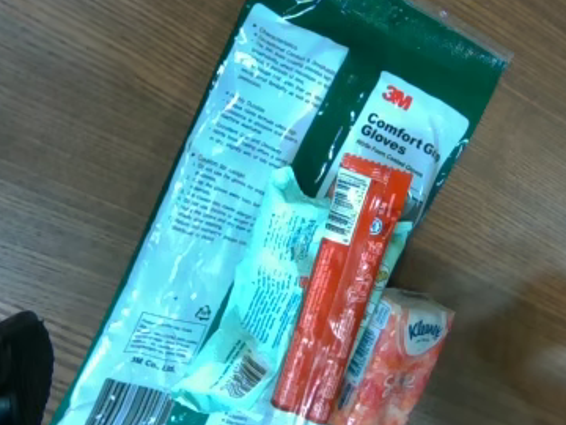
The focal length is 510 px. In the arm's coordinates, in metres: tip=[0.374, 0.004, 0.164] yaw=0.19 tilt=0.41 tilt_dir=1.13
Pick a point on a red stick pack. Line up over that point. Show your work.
Red stick pack: at (371, 184)
Going straight down, the gripper lands at: (253, 189)
Error right in the picture: about 0.050 m
Error up in the picture: about 0.007 m
Picture right, in the arm's axes = (cos(yaw), sin(yaw)) = (cos(0.19), sin(0.19)) = (0.982, 0.189)
Picture up, in the arm's axes = (-sin(yaw), cos(yaw)) = (-0.189, 0.982)
Move = error right * picture right + error up * picture up = 0.050 * (0.982, 0.189) + 0.007 * (-0.189, 0.982) = (0.048, 0.016) m
New position = tip + move = (0.374, 0.004) + (0.048, 0.016) = (0.422, 0.020) m
Distance to move = sqrt(0.048^2 + 0.016^2) = 0.051 m
Lined up already (within 0.02 m)? 0.051 >= 0.02, so no
